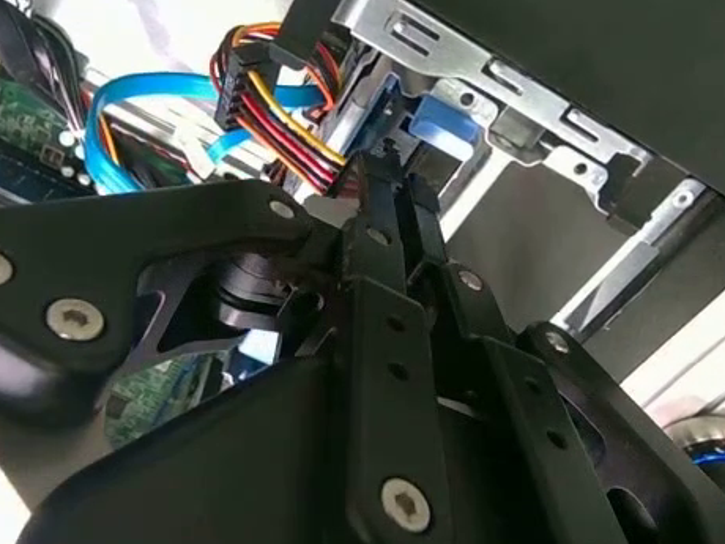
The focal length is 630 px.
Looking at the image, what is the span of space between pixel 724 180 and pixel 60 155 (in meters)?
0.291

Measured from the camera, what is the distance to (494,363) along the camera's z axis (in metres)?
0.101

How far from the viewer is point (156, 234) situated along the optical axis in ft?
0.302

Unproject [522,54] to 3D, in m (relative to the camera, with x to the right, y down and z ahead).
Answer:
(0.034, -0.046, 0.131)

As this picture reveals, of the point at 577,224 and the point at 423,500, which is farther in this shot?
the point at 577,224

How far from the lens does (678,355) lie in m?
0.403

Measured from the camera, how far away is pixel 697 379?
1.357 feet

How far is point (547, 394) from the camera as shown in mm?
99

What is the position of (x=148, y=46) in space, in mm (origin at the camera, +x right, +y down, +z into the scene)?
(-107, -113, 302)

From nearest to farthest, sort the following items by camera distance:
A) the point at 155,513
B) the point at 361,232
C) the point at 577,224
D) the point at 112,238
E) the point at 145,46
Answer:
the point at 155,513
the point at 112,238
the point at 361,232
the point at 577,224
the point at 145,46

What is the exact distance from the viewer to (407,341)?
0.093 m

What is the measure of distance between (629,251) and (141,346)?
0.126 m

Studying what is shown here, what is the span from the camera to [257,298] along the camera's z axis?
0.370 feet

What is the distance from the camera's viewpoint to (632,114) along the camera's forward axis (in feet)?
0.452

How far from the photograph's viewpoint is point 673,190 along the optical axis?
15.3 cm

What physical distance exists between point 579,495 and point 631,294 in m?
0.097

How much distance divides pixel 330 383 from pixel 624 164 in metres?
0.106

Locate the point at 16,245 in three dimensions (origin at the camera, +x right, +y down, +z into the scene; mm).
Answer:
(-43, -3, 76)

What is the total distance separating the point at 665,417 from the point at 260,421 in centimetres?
42.5

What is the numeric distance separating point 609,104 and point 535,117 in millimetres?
16

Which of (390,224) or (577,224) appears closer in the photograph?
(390,224)

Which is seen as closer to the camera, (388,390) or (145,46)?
(388,390)

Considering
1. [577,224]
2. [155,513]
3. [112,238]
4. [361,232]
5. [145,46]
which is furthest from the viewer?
[145,46]
